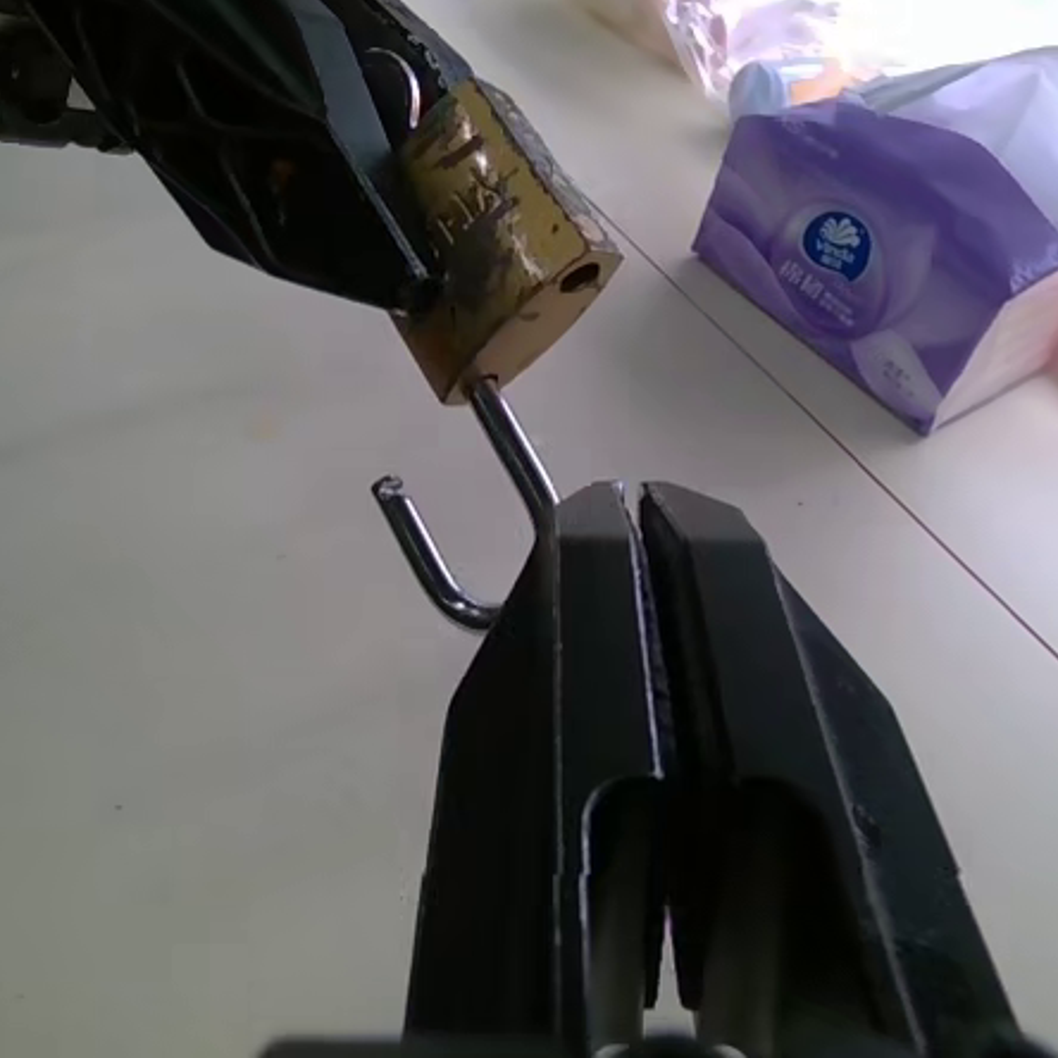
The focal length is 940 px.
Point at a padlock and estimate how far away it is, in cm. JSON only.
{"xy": [494, 239], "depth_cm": 11.1}
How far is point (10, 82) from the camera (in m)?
0.126
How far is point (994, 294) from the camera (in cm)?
28.7
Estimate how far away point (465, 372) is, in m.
0.116
